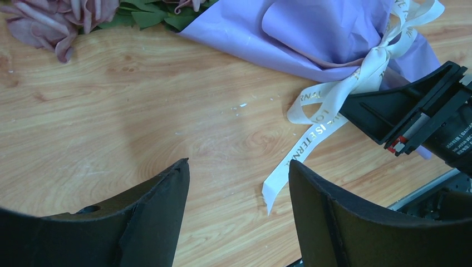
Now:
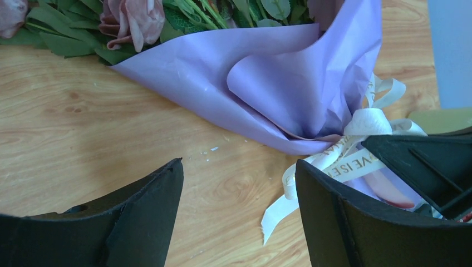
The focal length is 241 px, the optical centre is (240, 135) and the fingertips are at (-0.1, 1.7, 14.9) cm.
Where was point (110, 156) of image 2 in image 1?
[156, 107]
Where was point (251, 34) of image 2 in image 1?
out of view
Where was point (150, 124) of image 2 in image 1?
[188, 82]
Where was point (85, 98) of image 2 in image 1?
[136, 59]
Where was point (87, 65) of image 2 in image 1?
[148, 33]
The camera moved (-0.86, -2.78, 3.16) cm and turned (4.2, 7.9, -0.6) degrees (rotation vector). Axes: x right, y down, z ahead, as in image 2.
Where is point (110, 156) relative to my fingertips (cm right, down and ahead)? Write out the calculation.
In image 1: (156, 107)
Lens distortion: small
With the camera's turn undone = (156, 107) rotated by (-4.2, -7.9, 0.6) degrees = (117, 123)
Disparity in y = 123 - 156 = -33 px
Pixels from centre = 123 - 135 = -12 px
Depth = (focal length * move down - pixels from centre * move ahead) / disparity = (241 * (-2.78) - (-12) * 3.16) / (-33) = (-669.98 - (-37.92)) / (-33) = -632.06 / (-33) = 19.2 cm
Right of the camera = (x - centre x) * depth / focal length = (110 - 240) * 19.2 / 241 = -10.4 cm
Down from the camera = (y - centre y) * depth / focal length = (156 - 135) * 19.2 / 241 = 1.7 cm
Offset = (right, down, depth) - fingertips = (-10.4, 1.7, 19.2) - (-0.1, 1.7, 14.9) = (-10.3, 0.0, 4.3) cm
Would closing now pinch that exact spot? no
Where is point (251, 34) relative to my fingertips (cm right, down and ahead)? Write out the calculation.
In image 1: out of view, so can't triangulate
Estimated depth ~ 19.3 cm
Right of the camera = (x - centre x) * depth / focal length = (251 - 240) * 19.3 / 241 = 0.9 cm
Down from the camera = (y - centre y) * depth / focal length = (34 - 135) * 19.3 / 241 = -8.1 cm
Offset = (right, down, depth) - fingertips = (0.9, -8.1, 19.3) - (-0.1, 1.7, 14.9) = (1.0, -9.8, 4.4) cm
Would closing now pinch that exact spot? no
